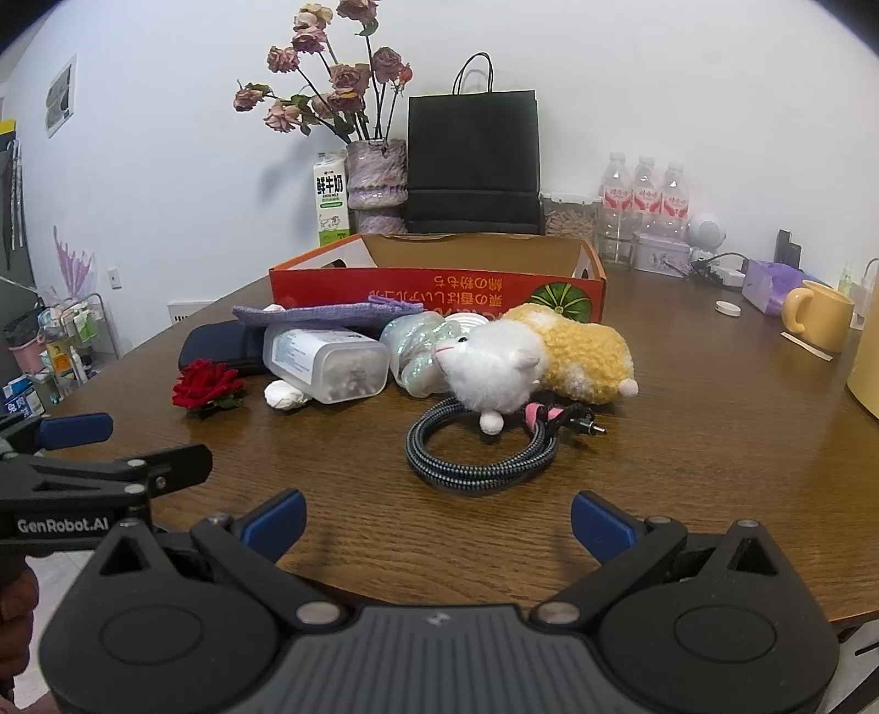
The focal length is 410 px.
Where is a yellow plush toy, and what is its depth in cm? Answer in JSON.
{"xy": [590, 365], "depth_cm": 25.2}
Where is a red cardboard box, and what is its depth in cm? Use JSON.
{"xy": [487, 273], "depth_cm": 33.7}
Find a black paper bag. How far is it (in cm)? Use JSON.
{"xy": [474, 147], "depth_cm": 67.0}
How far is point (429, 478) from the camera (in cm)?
22.8
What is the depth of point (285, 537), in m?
0.111
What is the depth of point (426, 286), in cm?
35.6
